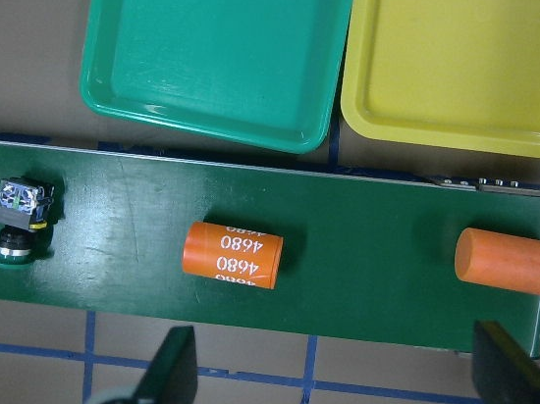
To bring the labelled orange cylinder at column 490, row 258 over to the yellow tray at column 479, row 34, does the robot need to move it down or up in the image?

Up.

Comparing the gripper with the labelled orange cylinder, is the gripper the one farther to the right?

No.

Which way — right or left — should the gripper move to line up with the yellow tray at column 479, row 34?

Right.

